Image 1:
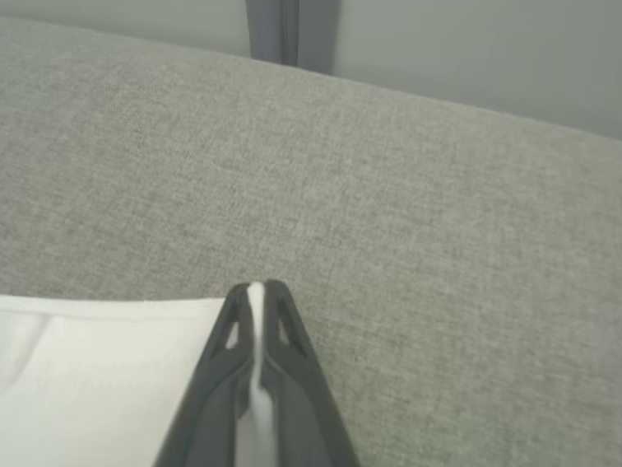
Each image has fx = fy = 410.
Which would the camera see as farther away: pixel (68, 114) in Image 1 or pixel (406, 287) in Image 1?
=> pixel (68, 114) in Image 1
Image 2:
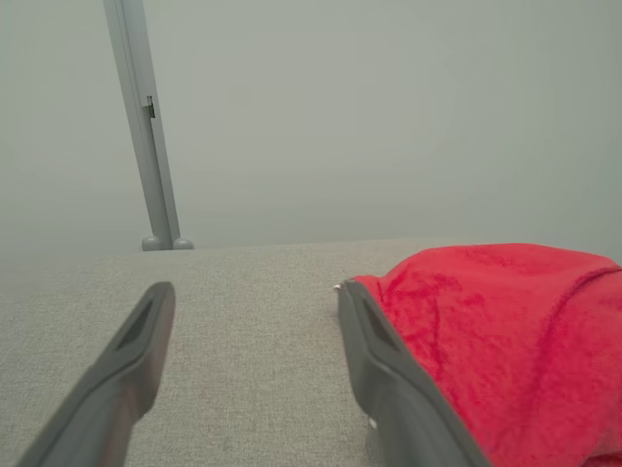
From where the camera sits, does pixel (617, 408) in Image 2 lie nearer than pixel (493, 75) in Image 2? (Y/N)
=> Y.
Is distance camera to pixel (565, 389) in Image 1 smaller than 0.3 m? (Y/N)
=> Y.
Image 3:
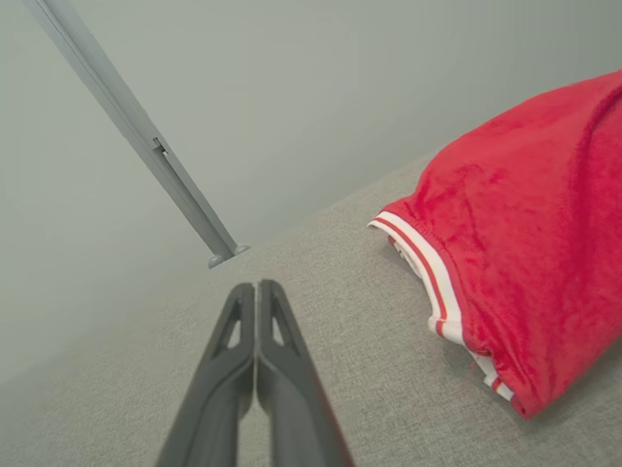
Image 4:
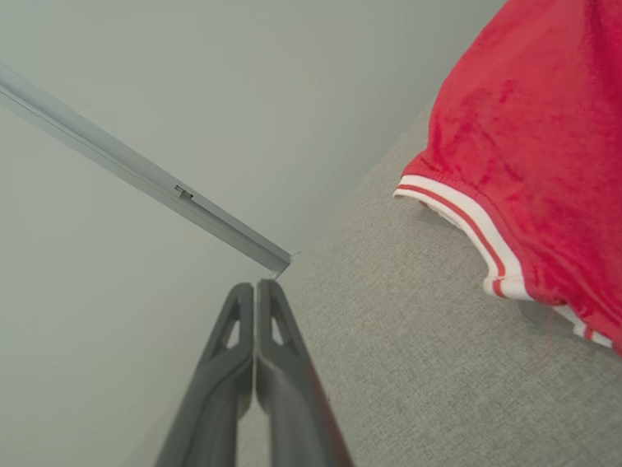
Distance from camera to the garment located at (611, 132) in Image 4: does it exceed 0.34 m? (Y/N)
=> N.
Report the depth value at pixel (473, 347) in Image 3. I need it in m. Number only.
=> 0.205
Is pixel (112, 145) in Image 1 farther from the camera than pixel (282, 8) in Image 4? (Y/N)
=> N.
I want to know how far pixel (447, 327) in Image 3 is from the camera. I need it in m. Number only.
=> 0.220
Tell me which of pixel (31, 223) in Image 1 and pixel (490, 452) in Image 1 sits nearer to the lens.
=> pixel (490, 452) in Image 1
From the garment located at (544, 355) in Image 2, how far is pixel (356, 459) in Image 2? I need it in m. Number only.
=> 0.118
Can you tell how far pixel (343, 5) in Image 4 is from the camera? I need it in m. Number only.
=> 0.651
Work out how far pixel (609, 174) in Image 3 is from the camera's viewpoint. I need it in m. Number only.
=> 0.230
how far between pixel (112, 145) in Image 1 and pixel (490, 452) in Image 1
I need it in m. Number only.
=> 0.175
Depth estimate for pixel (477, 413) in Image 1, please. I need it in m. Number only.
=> 0.119
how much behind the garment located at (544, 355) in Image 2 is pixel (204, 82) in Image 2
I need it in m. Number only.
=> 0.422
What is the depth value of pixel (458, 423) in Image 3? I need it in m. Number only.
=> 0.210
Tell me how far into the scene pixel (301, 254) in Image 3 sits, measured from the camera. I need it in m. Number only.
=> 0.414
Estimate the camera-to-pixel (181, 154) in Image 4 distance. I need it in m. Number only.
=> 0.697
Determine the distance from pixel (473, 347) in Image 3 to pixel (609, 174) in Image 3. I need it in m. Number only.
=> 0.115
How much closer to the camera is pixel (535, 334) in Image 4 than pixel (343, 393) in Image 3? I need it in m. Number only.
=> 0.044
